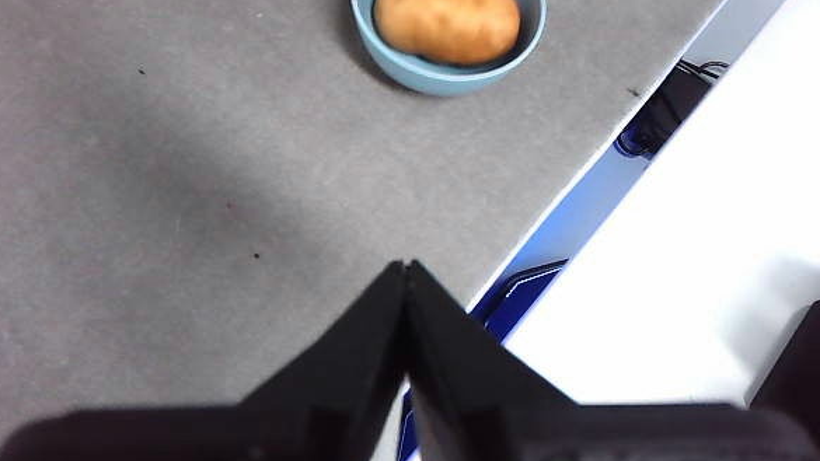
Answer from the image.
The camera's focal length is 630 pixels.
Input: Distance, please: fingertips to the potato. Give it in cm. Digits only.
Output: 29.5
